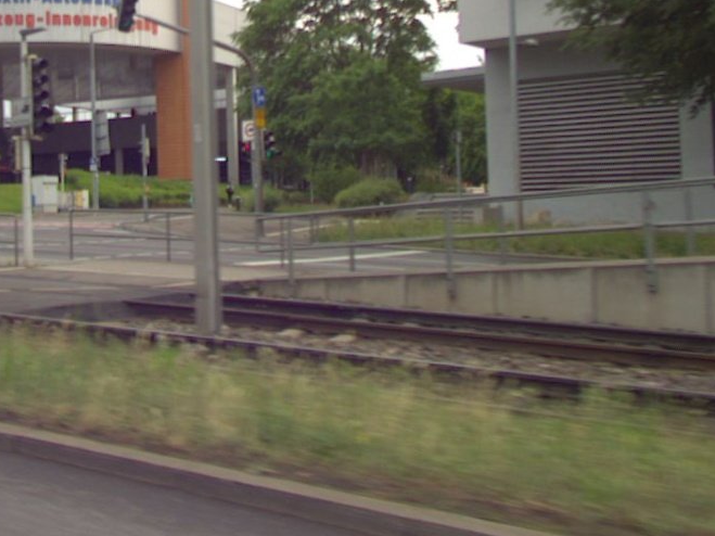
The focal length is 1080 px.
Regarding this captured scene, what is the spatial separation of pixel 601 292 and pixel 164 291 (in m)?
5.58

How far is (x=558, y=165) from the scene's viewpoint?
1442 inches

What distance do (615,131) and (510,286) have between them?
2241cm

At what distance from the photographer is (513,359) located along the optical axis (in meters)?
11.0

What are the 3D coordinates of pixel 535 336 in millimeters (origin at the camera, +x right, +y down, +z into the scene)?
(1824, 692, 12740)

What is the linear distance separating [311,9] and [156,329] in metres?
41.9

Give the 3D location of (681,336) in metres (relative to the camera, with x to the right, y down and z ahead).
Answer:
(3.14, 0.64, 12.27)

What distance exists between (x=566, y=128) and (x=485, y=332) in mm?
24506

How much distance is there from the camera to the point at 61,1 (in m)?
70.8

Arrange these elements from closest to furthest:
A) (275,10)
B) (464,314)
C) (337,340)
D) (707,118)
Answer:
(337,340)
(464,314)
(707,118)
(275,10)

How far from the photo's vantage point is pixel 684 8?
26.0 m

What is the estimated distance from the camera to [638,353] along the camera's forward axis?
10.9 meters

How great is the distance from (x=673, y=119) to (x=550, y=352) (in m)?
25.5

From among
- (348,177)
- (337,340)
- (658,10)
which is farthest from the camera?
(348,177)

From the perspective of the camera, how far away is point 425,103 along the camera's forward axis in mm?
53330

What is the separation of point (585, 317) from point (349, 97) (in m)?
28.9

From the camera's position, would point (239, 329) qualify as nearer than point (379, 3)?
Yes

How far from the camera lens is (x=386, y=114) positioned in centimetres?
4293

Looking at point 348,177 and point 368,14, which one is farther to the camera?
point 368,14

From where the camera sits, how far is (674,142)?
115 feet

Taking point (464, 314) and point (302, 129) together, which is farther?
point (302, 129)

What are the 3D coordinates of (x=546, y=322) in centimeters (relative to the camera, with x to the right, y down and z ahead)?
(195, 55, 1286)

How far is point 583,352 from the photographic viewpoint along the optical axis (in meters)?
11.1
